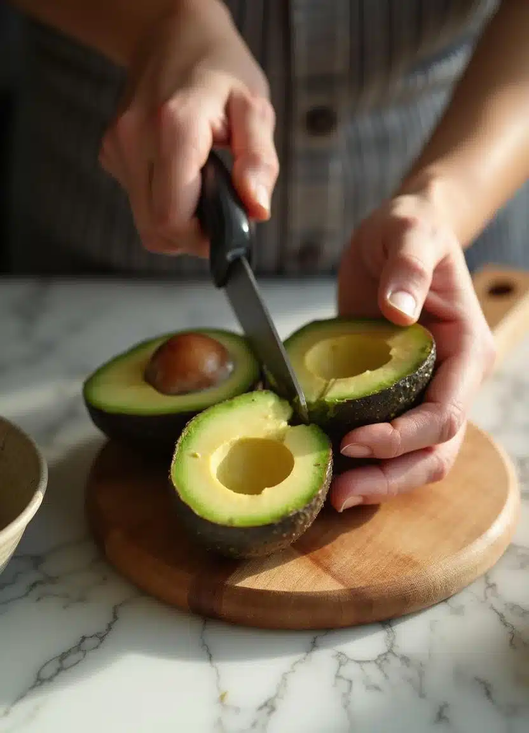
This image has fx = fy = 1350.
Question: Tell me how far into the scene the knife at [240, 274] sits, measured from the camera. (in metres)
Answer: about 0.723 m

